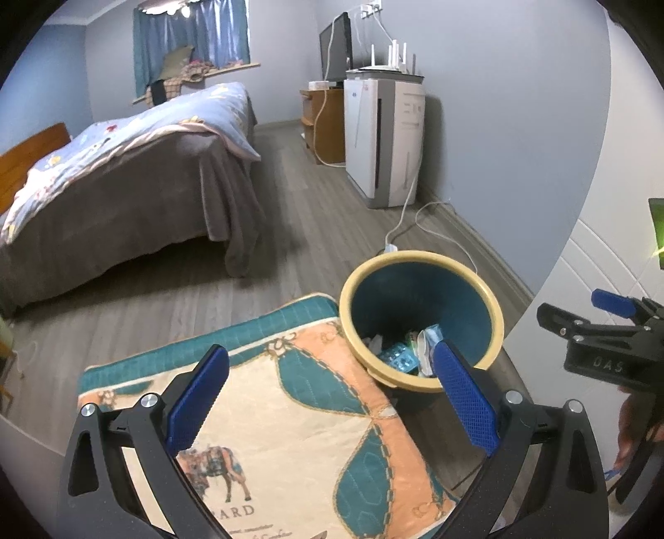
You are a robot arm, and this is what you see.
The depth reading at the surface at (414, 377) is 282 mm.
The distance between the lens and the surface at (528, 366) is 464 mm.
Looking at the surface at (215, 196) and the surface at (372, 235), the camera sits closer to the surface at (215, 196).
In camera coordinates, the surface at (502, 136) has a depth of 572 mm.
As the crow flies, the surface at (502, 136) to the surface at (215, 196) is 880 mm.
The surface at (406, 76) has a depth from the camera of 725 mm.
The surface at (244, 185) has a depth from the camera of 773 mm.
